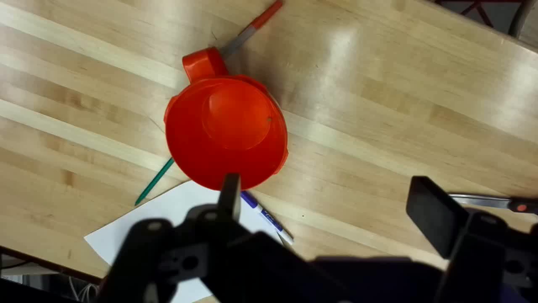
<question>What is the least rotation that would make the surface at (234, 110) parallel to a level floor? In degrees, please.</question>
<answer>4</answer>
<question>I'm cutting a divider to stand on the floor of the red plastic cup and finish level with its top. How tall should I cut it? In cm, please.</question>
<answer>7.9</answer>
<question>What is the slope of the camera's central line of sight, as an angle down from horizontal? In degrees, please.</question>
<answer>66</answer>
